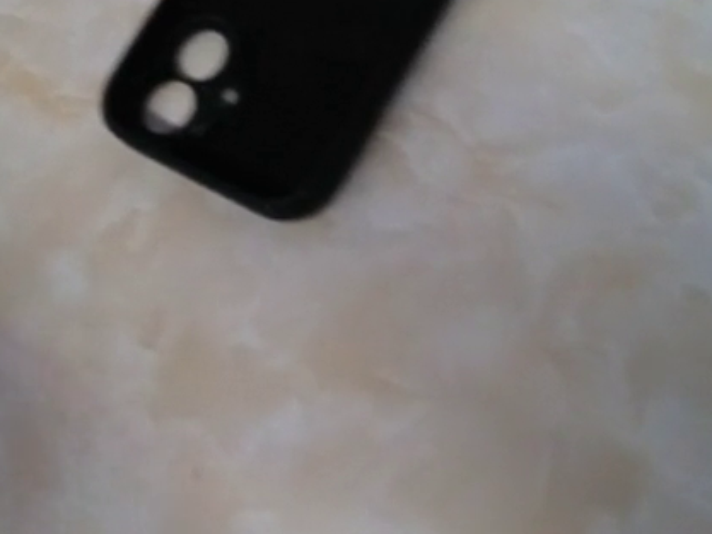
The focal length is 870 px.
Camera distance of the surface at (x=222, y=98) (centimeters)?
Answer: 23.2
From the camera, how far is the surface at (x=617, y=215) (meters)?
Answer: 0.195
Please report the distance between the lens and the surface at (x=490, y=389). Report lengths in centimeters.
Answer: 19.1
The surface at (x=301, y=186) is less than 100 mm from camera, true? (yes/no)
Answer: no
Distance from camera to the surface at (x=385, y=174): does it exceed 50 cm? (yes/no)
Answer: no
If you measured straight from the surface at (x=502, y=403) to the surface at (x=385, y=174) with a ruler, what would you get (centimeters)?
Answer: 6.3
